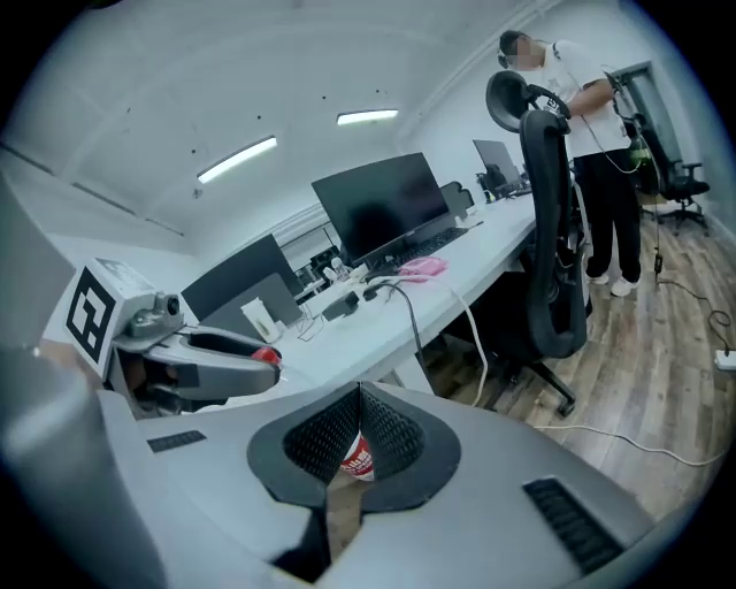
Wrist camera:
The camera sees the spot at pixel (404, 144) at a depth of 3.3 meters.
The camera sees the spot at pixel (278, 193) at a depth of 2.8 meters.
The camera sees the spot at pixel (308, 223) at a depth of 3.3 meters.
